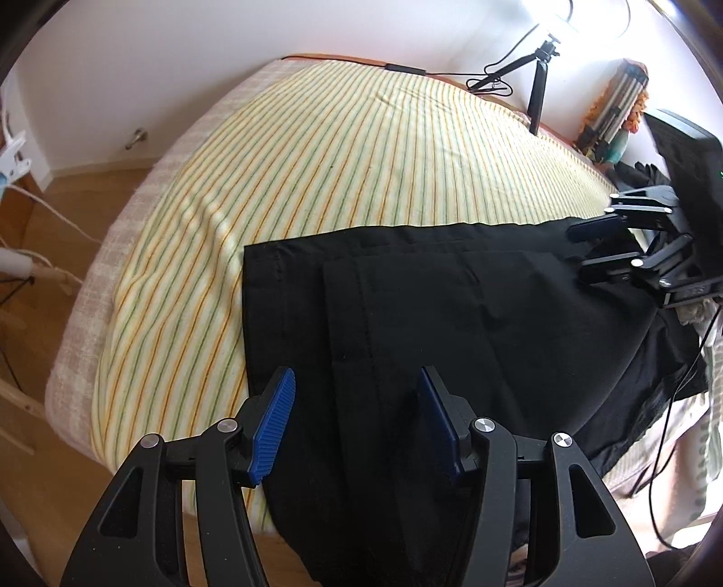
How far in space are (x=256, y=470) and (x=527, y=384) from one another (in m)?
0.13

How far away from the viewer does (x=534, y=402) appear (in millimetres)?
118

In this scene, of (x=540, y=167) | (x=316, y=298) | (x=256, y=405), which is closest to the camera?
(x=256, y=405)

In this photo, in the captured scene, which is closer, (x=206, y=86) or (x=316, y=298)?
(x=316, y=298)

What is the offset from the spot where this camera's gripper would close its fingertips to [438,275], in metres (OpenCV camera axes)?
(0.045, -0.047, 0.014)

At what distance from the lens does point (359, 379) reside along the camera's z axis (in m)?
0.11

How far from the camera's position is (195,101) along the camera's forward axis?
465 millimetres

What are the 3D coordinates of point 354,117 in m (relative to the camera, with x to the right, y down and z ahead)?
(-0.002, -0.174, 0.228)

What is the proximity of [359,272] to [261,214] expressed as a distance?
0.244ft

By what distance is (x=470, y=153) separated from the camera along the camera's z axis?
23.1cm

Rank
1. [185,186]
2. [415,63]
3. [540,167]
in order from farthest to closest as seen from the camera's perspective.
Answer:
[415,63] > [540,167] > [185,186]

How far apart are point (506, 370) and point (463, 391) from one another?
3.0cm

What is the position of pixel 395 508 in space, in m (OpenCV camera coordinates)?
(0.016, 0.087, 0.089)

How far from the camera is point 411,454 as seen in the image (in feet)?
0.33

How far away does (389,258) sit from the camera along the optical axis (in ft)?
0.48

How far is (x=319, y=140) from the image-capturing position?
0.20 metres

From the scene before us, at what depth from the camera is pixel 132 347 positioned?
11.1cm

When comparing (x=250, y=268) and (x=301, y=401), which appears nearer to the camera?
(x=301, y=401)

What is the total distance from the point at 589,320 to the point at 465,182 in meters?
0.15

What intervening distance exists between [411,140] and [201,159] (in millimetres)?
183

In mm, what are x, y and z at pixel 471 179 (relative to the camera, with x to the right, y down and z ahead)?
(99, -102, 208)

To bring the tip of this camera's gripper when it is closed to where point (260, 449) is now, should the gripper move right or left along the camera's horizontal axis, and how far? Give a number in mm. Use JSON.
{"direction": "left", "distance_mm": 26}

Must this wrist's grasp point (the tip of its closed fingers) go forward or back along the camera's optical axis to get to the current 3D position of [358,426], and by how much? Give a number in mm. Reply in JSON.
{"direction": "back", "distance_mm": 26}

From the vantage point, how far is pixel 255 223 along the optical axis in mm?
155

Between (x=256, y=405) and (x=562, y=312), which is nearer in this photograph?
(x=256, y=405)

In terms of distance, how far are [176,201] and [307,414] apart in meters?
0.16

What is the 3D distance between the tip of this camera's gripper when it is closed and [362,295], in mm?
36
